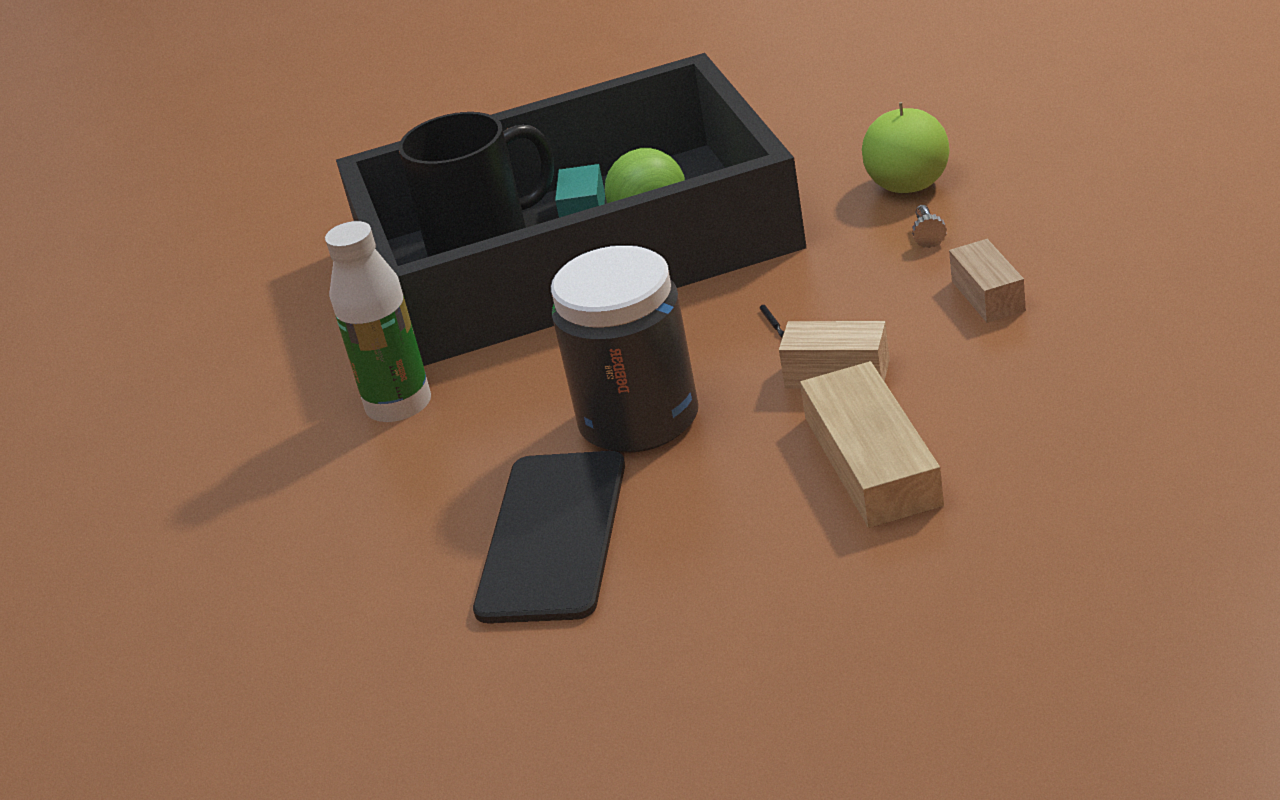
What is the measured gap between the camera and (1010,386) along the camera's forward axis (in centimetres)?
121.5

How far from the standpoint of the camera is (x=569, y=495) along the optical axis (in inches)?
46.70

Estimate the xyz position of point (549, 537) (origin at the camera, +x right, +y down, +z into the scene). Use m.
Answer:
(-0.054, 0.083, 1.156)

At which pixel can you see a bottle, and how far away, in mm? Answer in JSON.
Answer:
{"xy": [375, 326], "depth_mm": 1256}

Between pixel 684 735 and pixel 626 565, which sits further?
pixel 626 565

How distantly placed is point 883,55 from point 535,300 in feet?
1.47

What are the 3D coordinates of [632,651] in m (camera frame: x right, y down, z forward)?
(-0.004, 0.140, 1.074)

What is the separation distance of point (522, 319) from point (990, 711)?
49.7cm

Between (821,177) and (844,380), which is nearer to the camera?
(844,380)

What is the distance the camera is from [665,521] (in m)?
1.16

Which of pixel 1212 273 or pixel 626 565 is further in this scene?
pixel 1212 273

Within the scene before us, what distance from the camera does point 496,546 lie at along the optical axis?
115.8 cm

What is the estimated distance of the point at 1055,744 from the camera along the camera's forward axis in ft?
3.17

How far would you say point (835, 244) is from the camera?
4.554ft

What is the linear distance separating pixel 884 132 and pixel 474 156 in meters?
0.30

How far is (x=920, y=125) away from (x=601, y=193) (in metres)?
0.25

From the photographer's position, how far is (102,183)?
167.4cm

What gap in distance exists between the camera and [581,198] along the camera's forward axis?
1448 millimetres
